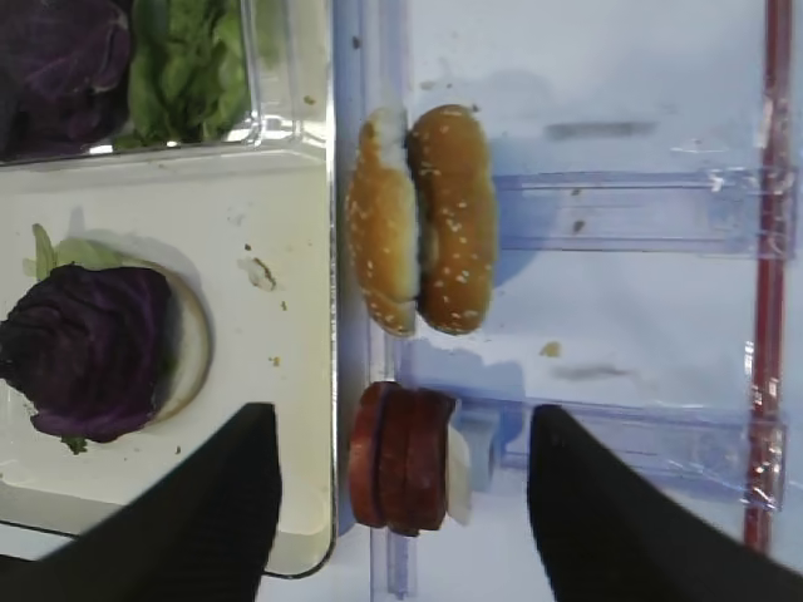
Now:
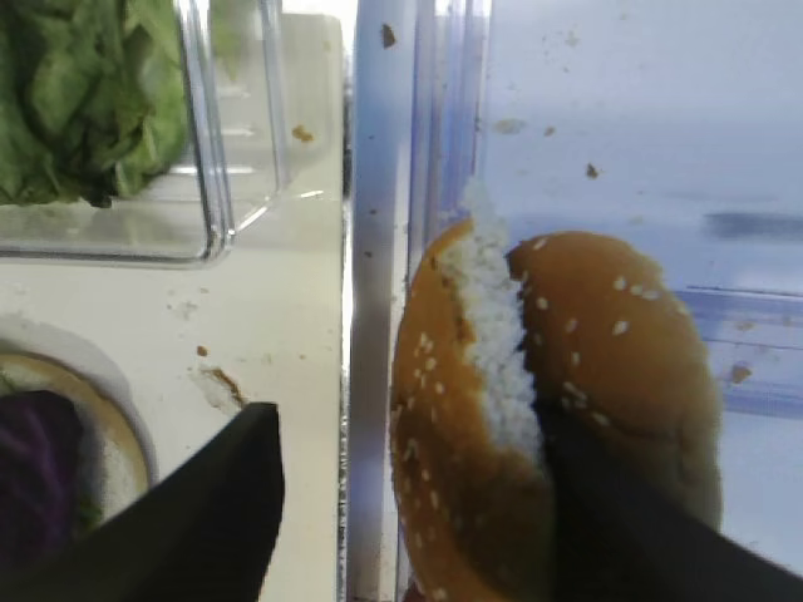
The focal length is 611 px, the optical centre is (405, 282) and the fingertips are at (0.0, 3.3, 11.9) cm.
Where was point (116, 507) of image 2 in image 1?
[187, 356]
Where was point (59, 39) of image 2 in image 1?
[176, 51]
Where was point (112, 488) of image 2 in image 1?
[186, 342]
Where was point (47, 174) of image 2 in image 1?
[165, 124]
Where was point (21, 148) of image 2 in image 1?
[152, 106]
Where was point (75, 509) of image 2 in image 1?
[161, 353]
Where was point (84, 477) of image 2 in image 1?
[168, 336]
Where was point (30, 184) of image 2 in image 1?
[155, 129]
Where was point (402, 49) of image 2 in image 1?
[364, 49]
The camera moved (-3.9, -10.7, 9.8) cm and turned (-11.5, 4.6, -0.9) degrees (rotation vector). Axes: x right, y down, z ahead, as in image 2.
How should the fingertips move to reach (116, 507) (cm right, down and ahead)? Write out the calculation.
In image 1: (187, 356)
Lens distortion: small
Without the rotation = (187, 356) rotated by (11.5, -4.6, 0.9) degrees = (131, 229)
Shift in y = 229 - 507 = -278 px
Pixels from centre = 229 - 282 = -53 px
Depth = (focal length * move down - pixels from centre * move ahead) / shift = (611 * (-10.7) - (-53) * 9.8) / (-278) = (-6537.7 - (-519.4)) / (-278) = -6018.3 / (-278) = 21.6 cm
Right of the camera ≈ -10.1 cm
Down from the camera ≈ 7.9 cm
Offset = (right, down, depth) - fingertips = (-10.1, 7.9, 21.6) - (0.0, 3.3, 11.9) = (-10.1, 4.6, 9.7) cm
Between the fingers? no
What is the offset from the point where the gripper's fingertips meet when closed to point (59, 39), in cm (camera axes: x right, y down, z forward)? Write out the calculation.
In image 1: (176, 51)
Lens distortion: small
Without the rotation = (176, 51) rotated by (11.5, -4.6, 0.9) degrees = (95, -120)
Shift in y = -120 - 39 = -159 px
Pixels from centre = -120 - 282 = -402 px
Depth = (focal length * move down - pixels from centre * move ahead) / shift = (611 * (-10.7) - (-402) * 9.8) / (-159) = (-6537.7 - (-3939.6)) / (-159) = -2598.1 / (-159) = 16.3 cm
Right of the camera = (x - centre x) * depth / focal length = (59 - 405) * 16.3 / 611 = -9.2 cm
Down from the camera = (y - centre y) * depth / focal length = (39 - 282) * 16.3 / 611 = -6.5 cm
Offset = (right, down, depth) - fingertips = (-9.2, -6.5, 16.3) - (0.0, 3.3, 11.9) = (-9.2, -9.8, 4.4) cm
Between the fingers? no
